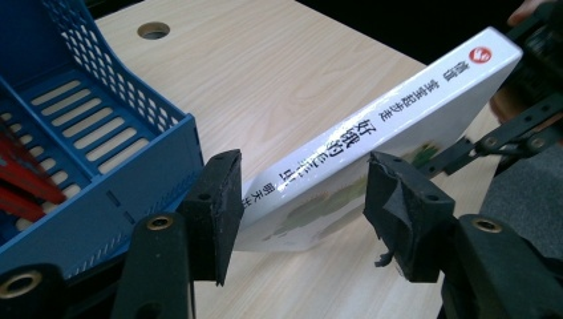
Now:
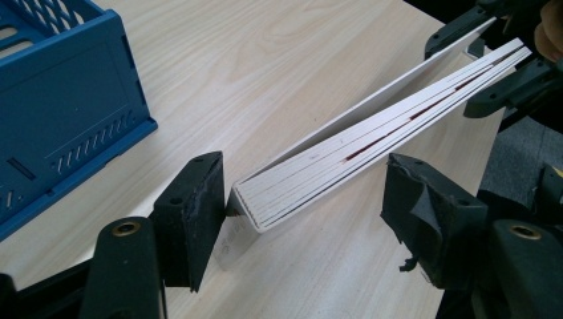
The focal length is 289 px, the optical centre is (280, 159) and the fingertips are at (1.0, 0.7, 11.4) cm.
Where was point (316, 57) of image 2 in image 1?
[333, 115]
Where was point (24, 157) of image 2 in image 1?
[132, 210]
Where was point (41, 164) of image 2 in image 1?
[139, 213]
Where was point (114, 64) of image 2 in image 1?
[187, 145]
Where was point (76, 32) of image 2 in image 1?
[170, 132]
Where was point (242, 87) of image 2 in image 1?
[273, 145]
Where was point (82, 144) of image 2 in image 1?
[163, 197]
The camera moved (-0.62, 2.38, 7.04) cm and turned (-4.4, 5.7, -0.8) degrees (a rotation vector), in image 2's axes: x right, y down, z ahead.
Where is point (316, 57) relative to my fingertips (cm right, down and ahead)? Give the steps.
Match in image 1: (333, 115)
Lens distortion: small
With the camera's turn undone = (333, 115) rotated by (4.4, -5.7, 0.8) degrees = (305, 93)
Parallax in y = 93 - 57 = 36 px
Pixels from centre = 93 - 159 = -66 px
Depth = (focal length · move down - pixels from centre · move ahead) / parallax = (289 · 2.38 - (-66) · 7.04) / 36 = (687.82 - (-464.64)) / 36 = 1152.46 / 36 = 32.0 cm
Right of the camera = (x - centre x) · depth / focal length = (316 - 280) · 32.0 / 289 = 4.0 cm
Down from the camera = (y - centre y) · depth / focal length = (57 - 159) · 32.0 / 289 = -11.3 cm
Offset = (right, down, depth) - fingertips = (4.0, -11.3, 32.0) - (1.0, 0.7, 11.4) = (3.0, -12.0, 20.6) cm
Between the fingers? no
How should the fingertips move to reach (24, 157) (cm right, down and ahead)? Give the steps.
Match in image 1: (132, 210)
Lens distortion: small
With the camera's turn undone = (132, 210) rotated by (4.4, -5.7, 0.8) degrees = (95, 187)
Parallax in x = 95 - 24 = 71 px
Pixels from centre = 95 - 280 = -185 px
Depth = (focal length · move right - pixels from centre · move ahead) / parallax = (289 · (-0.62) - (-185) · 7.04) / 71 = (-179.18 - (-1302.4)) / 71 = 1123.22 / 71 = 15.8 cm
Right of the camera ≈ -14.2 cm
Down from the camera ≈ -0.1 cm
Offset = (right, down, depth) - fingertips = (-14.2, -0.1, 15.8) - (1.0, 0.7, 11.4) = (-15.2, -0.8, 4.4) cm
Between the fingers? no
